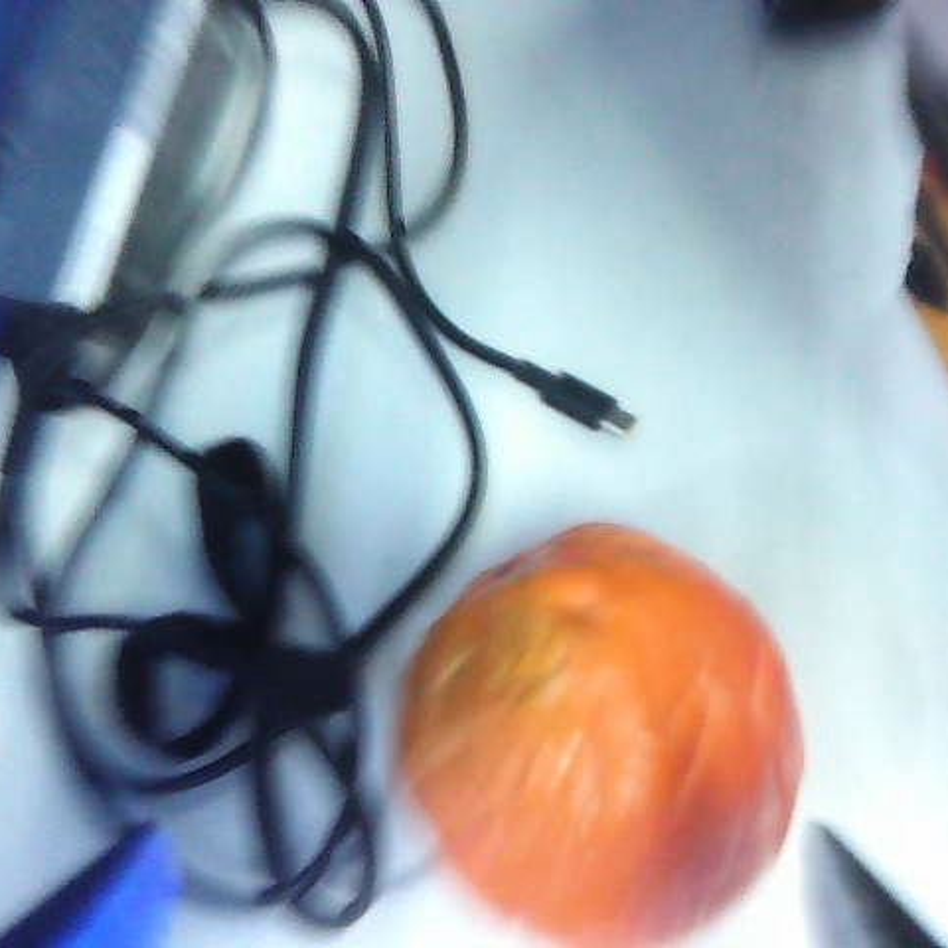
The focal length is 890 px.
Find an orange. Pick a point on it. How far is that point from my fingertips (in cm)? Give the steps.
Where the fingertips would meet: pixel (480, 835), depth ~ 9.5 cm
Orange: pixel (601, 735), depth ~ 13.8 cm
Ahead = object depth - fingertip depth = 13.8 - 9.5 = 4.3 cm
Right of the fingertips ~ 1.4 cm
Down from the fingertips ~ 0.2 cm
Total distance = sqrt(ahead**2 + right**2 + down**2) = sqrt(4.3**2 + 1.4**2 + 0.2**2) = 4.5 cm
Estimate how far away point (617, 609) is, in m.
0.148
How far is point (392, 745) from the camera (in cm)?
21.8
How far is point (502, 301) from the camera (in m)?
0.248
